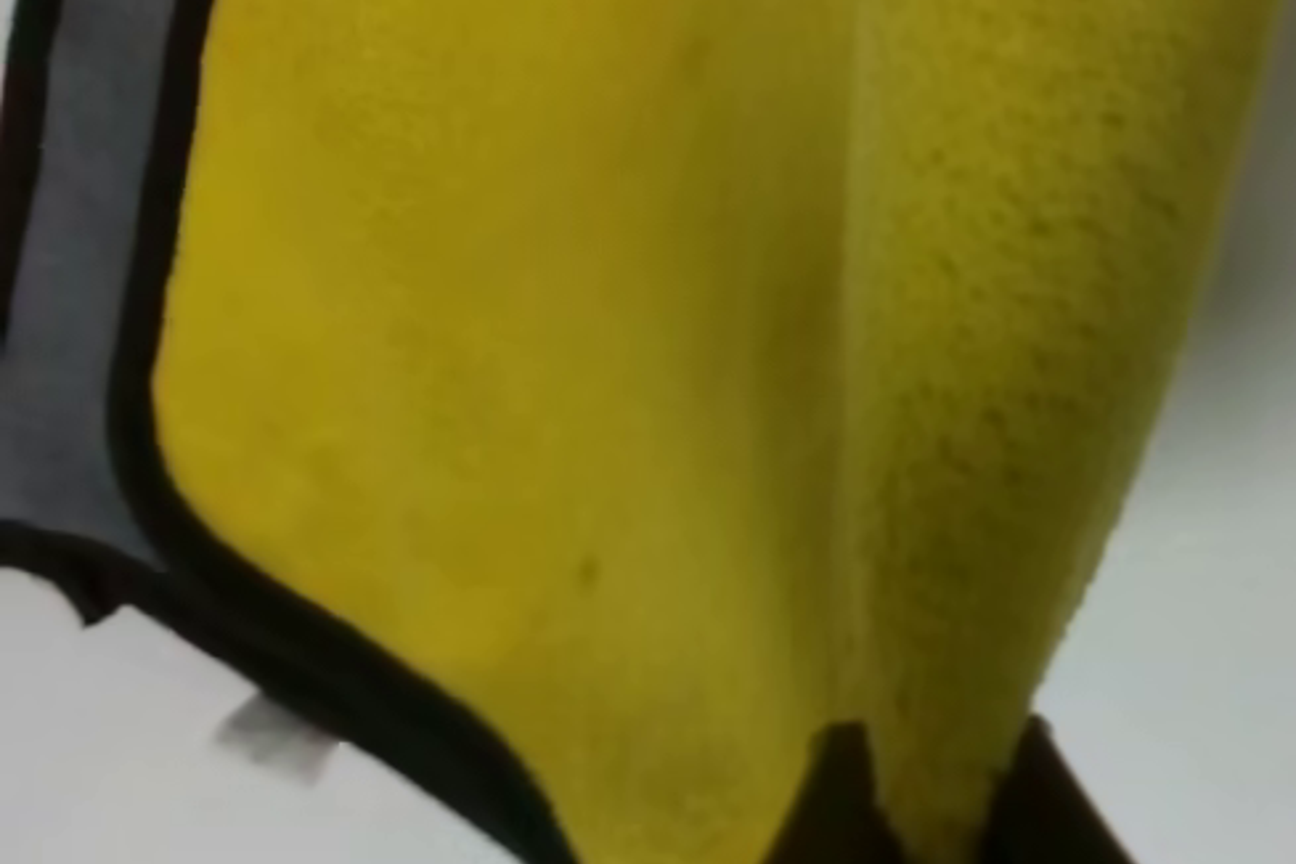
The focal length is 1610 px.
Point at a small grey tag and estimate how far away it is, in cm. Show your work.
Position in the image: (269, 735)
Edge pixels: (231, 716), (324, 762)
Span in the image = √((324 − 231)² + (762 − 716)²) = 104 px
Actual span ≈ 1.9 cm
Distance from the camera = focal length × actual span ÷ span in the image = 1610 × 1.9 ÷ 104 = 29.4 cm
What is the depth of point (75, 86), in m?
0.281
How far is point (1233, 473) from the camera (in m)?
0.258
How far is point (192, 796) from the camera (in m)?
0.296
